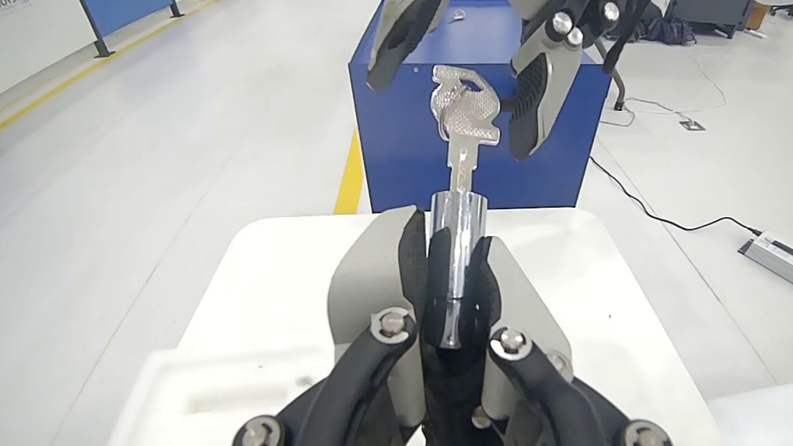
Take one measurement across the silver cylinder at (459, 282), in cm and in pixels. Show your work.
Real size: about 4.8 cm
Edge pixels: (459, 191), (459, 347)
Size in pixels = 347 - 191 = 156 px
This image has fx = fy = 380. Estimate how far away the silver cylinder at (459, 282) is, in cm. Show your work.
Depth = focal length * real size / size in pixels = 380 * 4.8 / 156 = 11.7 cm
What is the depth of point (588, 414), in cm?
7.1
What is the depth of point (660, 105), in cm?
261.1
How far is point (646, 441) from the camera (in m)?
0.070
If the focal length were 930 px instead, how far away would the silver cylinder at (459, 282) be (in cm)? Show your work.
Depth = focal length * real size / size in pixels = 930 * 4.8 / 156 = 28.6 cm
